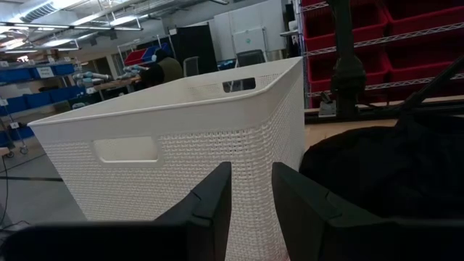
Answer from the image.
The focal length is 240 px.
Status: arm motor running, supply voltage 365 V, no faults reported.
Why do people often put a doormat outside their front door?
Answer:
It lets people wipe dirt and water off their shoes before going inside.
L/R offset to the bin at (167, 145) from the tips (cm)?
Answer:
6.2 cm to the left
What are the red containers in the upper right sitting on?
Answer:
Metal wire shelves
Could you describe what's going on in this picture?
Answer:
A gripper's dark fingers are in front of a large container in what looks like a workshop or warehouse. Shelves holding colored bins stand on both sides, and bright lights hang from the ceiling. Dark fabric-like material lies off to the right.
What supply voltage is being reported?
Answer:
365 V
Depth to the bin at (167, 145), please. In cm, please.
Answer:
18.1 cm
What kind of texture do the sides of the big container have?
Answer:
A woven, basket-like texture
